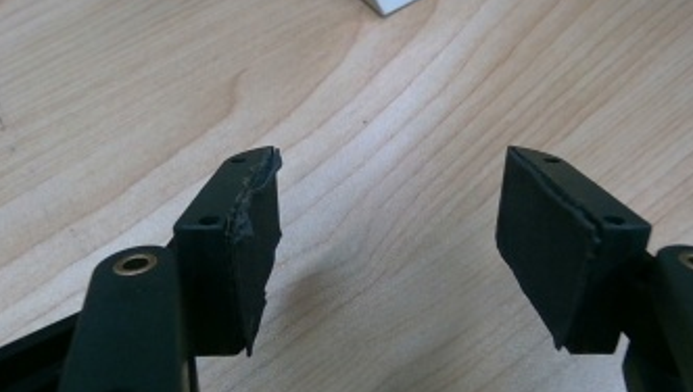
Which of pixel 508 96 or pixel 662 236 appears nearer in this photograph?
pixel 662 236

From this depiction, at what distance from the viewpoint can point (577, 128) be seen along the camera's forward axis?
0.135m

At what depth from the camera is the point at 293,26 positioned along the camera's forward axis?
16.1cm

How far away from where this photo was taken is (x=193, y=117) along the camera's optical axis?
14.4cm

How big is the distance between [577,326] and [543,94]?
8.8cm

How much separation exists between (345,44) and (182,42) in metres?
0.058

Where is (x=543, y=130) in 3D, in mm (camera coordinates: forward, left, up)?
(135, -60, 20)

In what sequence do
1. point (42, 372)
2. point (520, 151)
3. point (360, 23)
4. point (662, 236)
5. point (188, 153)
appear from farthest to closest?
point (360, 23)
point (188, 153)
point (662, 236)
point (520, 151)
point (42, 372)

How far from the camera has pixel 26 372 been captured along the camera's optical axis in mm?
65

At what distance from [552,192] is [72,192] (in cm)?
12.9

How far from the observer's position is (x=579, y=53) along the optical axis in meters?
0.148

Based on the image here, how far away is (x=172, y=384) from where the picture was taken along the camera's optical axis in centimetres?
5.0

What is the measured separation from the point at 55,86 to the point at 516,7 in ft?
0.531

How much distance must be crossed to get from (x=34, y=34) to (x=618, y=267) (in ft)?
0.643

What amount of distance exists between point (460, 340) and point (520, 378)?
0.016 meters

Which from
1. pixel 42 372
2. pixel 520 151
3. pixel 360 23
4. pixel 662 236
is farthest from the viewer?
pixel 360 23

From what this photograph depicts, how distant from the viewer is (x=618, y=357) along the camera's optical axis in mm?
104

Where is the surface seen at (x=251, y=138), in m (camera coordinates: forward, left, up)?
(0.139, 0.029, 0.018)

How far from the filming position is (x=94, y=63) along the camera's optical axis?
15.8 centimetres

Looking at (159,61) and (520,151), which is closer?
(520,151)

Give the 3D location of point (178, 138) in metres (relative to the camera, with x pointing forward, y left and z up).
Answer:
(0.141, 0.052, 0.018)

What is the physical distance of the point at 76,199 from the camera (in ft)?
0.435

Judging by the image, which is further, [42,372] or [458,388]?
[458,388]
